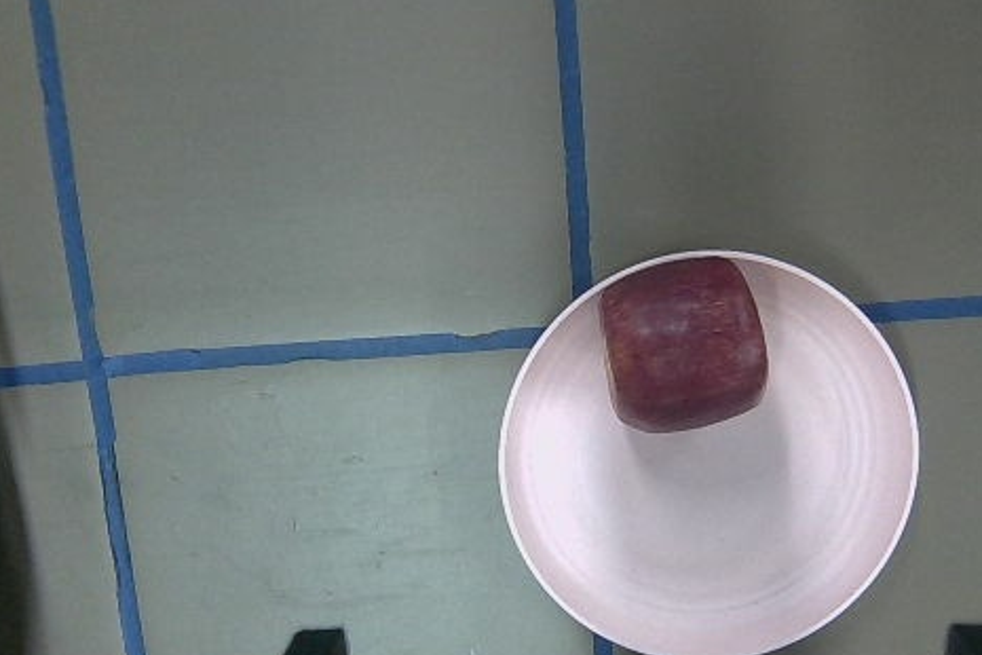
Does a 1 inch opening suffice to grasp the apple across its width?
No.
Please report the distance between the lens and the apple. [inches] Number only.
15.6
